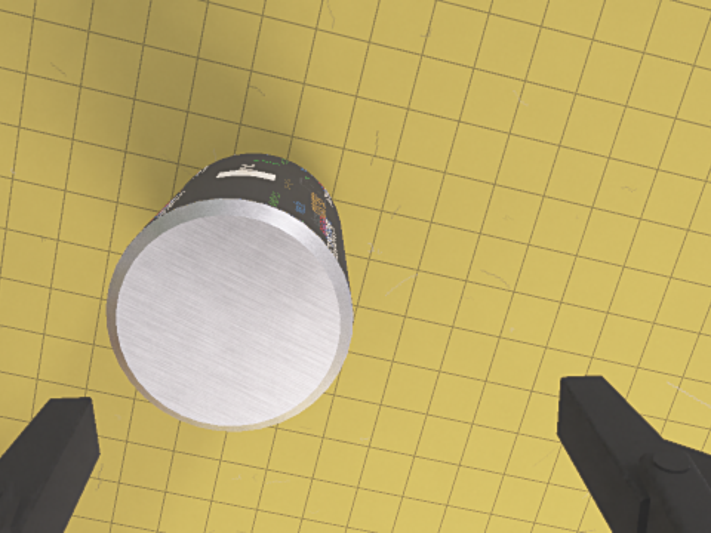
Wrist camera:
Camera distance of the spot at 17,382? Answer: 347 mm
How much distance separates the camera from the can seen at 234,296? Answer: 226 mm
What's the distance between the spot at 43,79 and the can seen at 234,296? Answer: 151 mm
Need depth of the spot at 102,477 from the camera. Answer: 362 mm
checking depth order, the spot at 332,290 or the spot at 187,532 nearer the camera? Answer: the spot at 332,290
